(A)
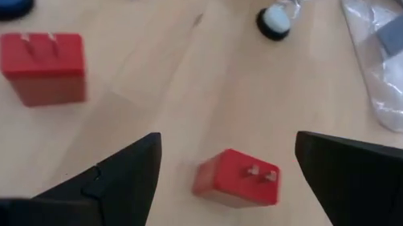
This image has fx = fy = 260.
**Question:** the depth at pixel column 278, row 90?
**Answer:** About 11.3 in

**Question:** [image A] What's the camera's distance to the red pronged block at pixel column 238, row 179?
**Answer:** About 6.8 in

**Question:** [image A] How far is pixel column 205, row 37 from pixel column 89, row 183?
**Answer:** About 9.4 in

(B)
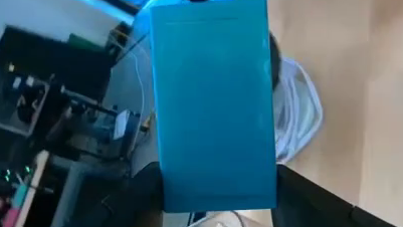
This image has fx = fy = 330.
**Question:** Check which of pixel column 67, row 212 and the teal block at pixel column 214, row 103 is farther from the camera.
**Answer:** Pixel column 67, row 212

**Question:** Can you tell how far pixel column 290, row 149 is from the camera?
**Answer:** About 15.1 in

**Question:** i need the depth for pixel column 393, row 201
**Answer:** About 11.1 in

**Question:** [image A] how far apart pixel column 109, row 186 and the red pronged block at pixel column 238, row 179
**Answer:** About 4.7 in

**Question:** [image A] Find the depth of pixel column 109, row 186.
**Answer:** About 2.5 in

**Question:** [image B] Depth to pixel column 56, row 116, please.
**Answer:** About 129.8 in

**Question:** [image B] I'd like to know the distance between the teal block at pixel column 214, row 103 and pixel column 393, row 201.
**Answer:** About 10.1 in

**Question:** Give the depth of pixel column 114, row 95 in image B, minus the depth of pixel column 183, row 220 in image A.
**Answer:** 174.7 in

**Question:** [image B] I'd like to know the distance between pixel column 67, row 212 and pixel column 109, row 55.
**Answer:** About 118.7 in

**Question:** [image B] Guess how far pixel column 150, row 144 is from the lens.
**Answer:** About 118.8 in

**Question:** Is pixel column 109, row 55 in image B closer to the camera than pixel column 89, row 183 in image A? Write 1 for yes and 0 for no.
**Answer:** 0

